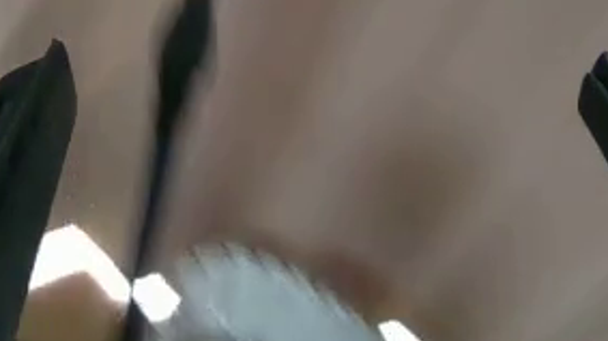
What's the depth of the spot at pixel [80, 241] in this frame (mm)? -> About 1145 mm.
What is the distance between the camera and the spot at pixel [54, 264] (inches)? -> About 45.2 in.
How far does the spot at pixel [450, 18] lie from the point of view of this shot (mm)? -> About 679 mm.
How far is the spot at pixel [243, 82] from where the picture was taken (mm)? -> About 760 mm.
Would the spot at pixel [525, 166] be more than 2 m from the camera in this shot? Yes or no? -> No.
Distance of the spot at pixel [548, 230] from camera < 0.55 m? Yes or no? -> No.
